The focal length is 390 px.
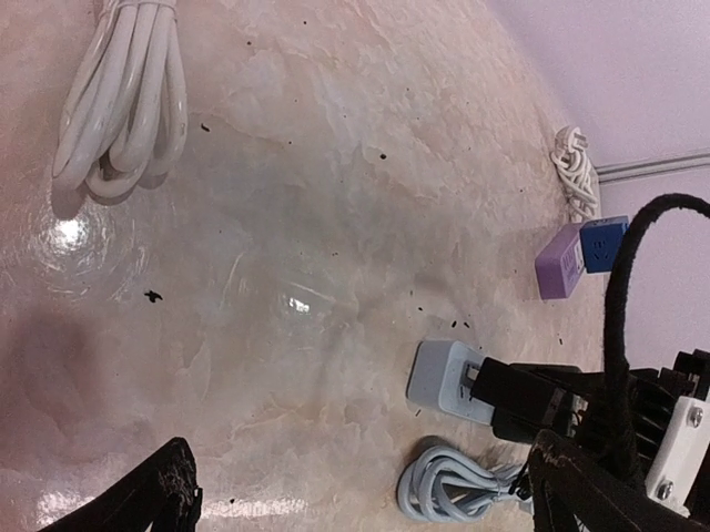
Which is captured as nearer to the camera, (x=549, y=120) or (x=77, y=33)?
(x=77, y=33)

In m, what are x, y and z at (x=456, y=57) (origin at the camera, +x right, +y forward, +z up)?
(0.094, 0.323, 0.196)

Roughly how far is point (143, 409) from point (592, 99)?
739 mm

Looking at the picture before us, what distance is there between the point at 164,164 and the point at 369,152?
0.432 feet

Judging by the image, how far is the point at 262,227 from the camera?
0.581 feet

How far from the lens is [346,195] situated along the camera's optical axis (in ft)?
0.704

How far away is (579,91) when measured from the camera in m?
0.546

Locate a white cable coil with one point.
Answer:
(117, 100)

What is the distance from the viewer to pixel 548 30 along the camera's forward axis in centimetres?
44.7

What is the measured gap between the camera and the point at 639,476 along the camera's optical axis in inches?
3.09

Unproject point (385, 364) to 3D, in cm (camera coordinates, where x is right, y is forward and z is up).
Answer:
(1.7, 22.4, -5.7)

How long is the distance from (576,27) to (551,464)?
582mm

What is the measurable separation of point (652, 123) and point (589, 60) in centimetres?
21.4

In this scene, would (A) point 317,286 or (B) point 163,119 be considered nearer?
(B) point 163,119

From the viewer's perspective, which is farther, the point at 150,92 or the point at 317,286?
the point at 317,286

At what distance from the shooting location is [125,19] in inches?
4.15

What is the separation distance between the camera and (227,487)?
151 millimetres

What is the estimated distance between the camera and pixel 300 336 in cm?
18.6
